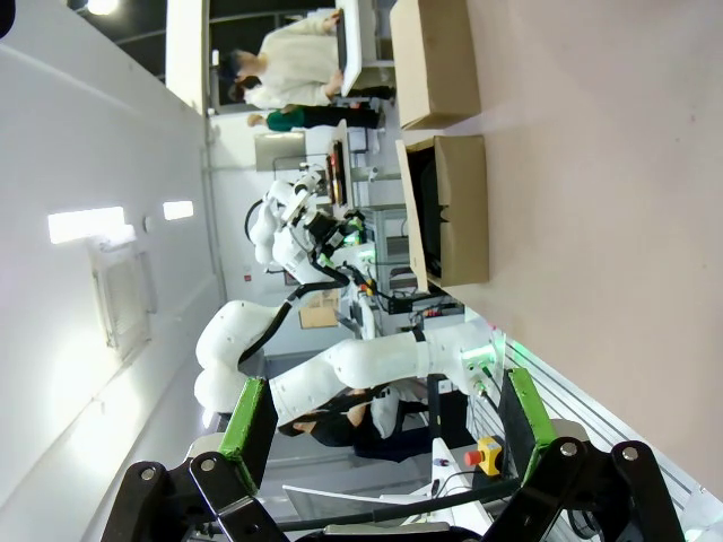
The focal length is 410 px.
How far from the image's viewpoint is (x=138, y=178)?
123.84 inches

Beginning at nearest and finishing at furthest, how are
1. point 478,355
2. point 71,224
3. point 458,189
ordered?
point 458,189, point 478,355, point 71,224

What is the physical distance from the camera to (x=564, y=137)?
1.345 feet

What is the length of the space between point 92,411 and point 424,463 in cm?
328.5

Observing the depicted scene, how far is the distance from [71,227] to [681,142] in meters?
2.729

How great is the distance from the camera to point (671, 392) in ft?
0.927

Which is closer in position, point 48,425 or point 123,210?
point 48,425

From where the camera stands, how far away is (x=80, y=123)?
215.1 cm

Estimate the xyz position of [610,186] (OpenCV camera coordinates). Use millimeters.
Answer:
(246, -91, 350)

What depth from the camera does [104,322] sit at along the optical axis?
7.735 ft

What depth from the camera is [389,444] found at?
9.444 feet

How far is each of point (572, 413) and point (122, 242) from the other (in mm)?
3089

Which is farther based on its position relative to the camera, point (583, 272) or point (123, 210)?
point (123, 210)

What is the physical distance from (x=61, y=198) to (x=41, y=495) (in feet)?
5.432

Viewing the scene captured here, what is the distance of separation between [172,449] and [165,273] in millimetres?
1633

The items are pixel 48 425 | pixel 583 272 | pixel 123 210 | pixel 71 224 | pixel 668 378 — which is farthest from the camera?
pixel 123 210

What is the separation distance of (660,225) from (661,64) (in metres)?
0.140

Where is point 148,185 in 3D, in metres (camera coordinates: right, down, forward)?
(-1.949, -0.850, 3.356)

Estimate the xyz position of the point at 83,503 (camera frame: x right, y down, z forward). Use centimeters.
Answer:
(-153.2, 123.2, 164.8)

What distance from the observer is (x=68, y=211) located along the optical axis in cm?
203.7

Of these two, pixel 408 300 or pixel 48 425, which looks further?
pixel 408 300

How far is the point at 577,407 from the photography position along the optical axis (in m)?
0.641

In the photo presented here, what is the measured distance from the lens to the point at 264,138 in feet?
17.472
